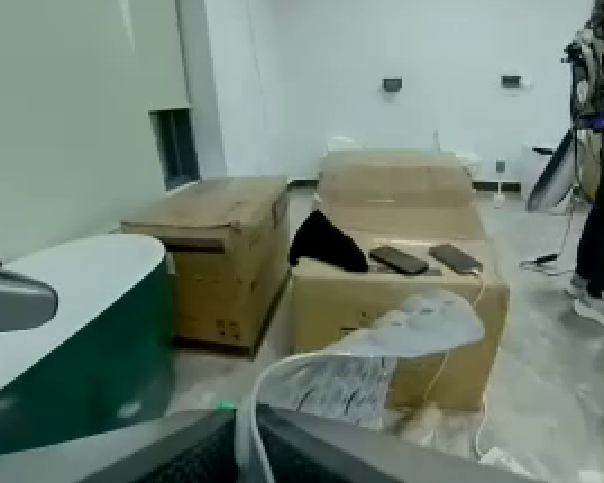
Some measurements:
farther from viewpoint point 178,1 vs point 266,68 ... point 266,68
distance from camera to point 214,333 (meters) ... 1.20
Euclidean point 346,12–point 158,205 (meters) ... 2.86
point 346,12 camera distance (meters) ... 2.97
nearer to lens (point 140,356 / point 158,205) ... point 140,356
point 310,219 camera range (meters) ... 1.14
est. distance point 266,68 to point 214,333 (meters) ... 2.58
